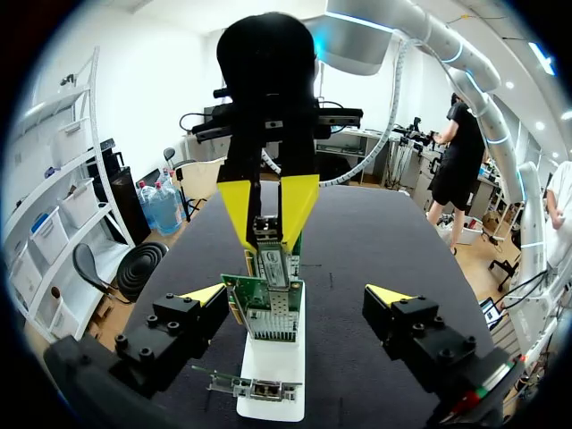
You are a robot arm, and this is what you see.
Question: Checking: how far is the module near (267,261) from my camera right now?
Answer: around 117mm

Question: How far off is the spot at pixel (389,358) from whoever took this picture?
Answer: around 187mm

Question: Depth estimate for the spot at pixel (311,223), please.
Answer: around 455mm

